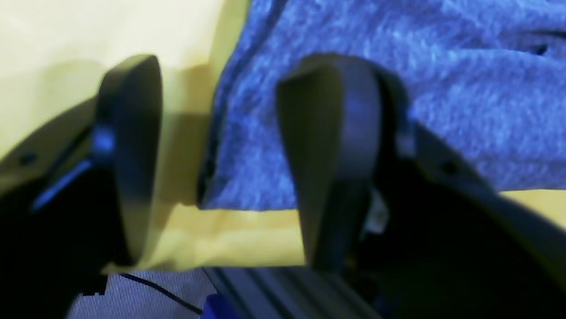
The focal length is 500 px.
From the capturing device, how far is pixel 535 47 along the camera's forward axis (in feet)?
0.69

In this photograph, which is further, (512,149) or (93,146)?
(512,149)

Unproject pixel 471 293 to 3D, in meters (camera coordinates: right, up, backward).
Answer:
(0.028, -0.019, -0.078)

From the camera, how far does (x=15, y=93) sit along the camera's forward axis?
0.13 m

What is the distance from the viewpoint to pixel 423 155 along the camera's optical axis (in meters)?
0.09

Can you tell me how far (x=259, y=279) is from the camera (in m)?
0.47

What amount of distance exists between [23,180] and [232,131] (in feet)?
0.27

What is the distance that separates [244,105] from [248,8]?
1.14 inches

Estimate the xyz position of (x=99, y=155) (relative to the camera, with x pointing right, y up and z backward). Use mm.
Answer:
(-31, 1, -81)

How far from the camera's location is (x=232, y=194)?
6.26 inches

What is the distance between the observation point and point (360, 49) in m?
0.16

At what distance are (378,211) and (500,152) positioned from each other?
12.0 cm

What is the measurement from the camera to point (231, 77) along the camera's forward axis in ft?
0.49

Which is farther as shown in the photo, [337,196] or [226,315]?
[226,315]

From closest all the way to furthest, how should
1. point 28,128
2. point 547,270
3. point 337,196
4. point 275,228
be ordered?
point 547,270
point 337,196
point 28,128
point 275,228

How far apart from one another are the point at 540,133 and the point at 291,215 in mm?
102

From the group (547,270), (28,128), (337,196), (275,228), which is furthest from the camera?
(275,228)

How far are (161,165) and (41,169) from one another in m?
0.08

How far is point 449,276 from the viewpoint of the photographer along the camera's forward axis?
82 mm

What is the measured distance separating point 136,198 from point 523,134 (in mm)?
156

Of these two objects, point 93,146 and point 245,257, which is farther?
point 245,257

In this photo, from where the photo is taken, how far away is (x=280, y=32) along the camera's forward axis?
146 millimetres

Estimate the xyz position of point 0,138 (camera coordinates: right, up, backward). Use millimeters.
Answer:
(-76, 5, -128)
